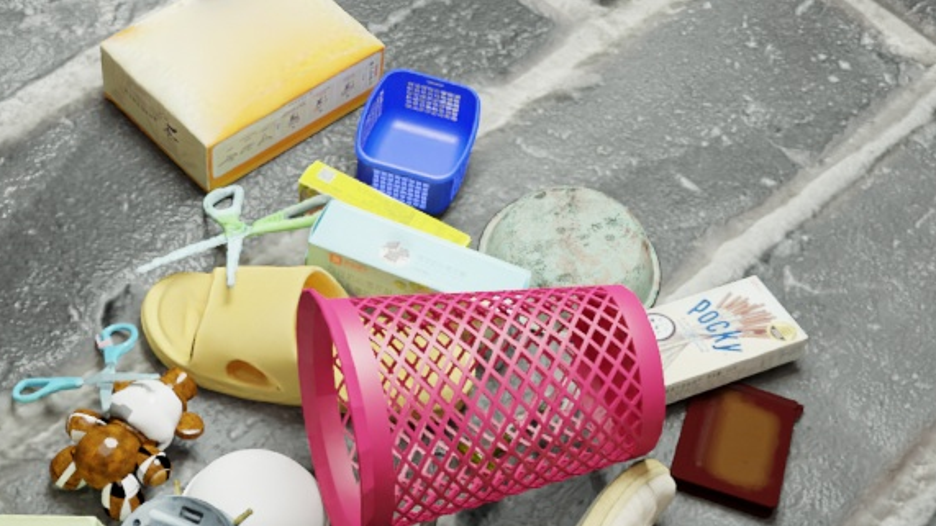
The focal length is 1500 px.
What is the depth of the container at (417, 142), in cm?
127.6
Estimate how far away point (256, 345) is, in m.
1.107
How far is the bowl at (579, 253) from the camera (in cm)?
125.3
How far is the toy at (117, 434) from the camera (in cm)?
109.2
